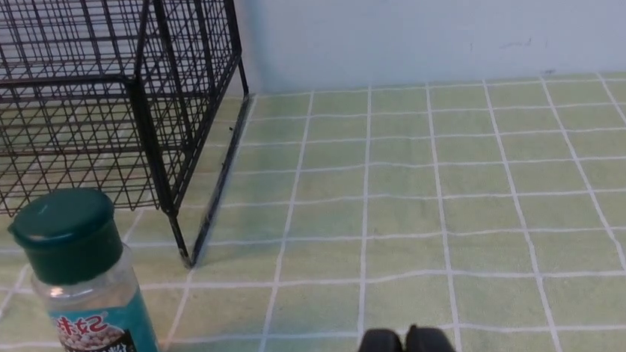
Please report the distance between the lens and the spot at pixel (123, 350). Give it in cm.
29.4
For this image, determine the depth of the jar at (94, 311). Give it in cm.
28.0
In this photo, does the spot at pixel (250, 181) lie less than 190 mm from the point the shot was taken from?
No
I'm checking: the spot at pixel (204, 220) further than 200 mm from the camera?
Yes
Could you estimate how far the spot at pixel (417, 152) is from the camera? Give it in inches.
18.9
